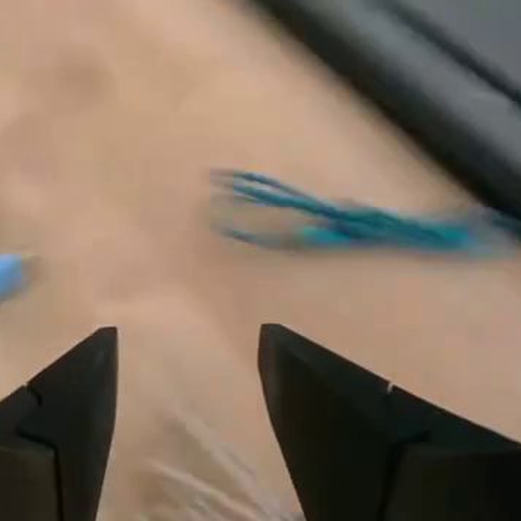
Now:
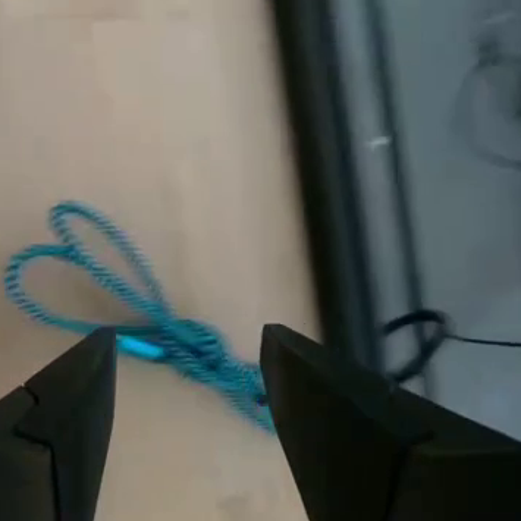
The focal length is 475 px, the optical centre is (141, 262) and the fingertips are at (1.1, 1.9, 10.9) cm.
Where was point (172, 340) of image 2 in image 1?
[337, 216]
